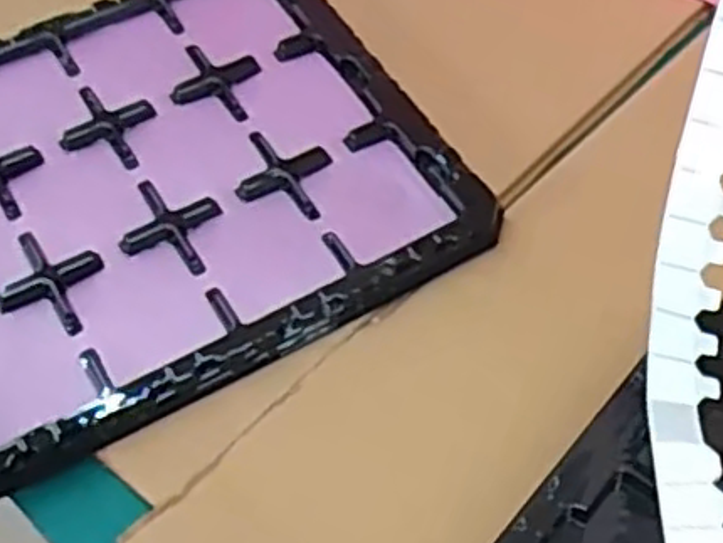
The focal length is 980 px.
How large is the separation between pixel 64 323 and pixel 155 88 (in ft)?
0.669

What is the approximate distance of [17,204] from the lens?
68.9 centimetres

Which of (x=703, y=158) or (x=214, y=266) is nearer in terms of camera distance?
(x=703, y=158)

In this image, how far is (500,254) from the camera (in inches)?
25.56

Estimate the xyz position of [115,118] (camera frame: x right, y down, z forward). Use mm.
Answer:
(-171, -105, 726)

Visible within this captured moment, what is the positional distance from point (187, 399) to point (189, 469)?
4.4cm

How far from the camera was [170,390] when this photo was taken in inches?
23.20

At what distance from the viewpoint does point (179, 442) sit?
0.582 meters

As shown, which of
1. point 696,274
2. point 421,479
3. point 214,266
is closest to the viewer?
point 696,274

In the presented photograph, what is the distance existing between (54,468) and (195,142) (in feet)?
0.823

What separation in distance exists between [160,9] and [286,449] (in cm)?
38.9

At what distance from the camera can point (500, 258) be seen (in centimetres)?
64.7

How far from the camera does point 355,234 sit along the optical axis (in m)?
0.652

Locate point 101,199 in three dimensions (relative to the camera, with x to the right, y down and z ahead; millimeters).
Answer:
(-169, -45, 673)

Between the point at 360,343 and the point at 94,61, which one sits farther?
the point at 94,61

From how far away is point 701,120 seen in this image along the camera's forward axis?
0.398 m

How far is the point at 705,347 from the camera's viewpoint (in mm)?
386

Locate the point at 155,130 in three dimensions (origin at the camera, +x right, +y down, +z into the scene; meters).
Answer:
(-0.143, -0.097, 0.724)

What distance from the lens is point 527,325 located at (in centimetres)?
61.6

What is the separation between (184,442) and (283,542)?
0.281ft

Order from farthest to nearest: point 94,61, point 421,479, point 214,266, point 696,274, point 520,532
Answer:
point 94,61 → point 214,266 → point 421,479 → point 520,532 → point 696,274

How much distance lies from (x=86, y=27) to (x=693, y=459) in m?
0.597
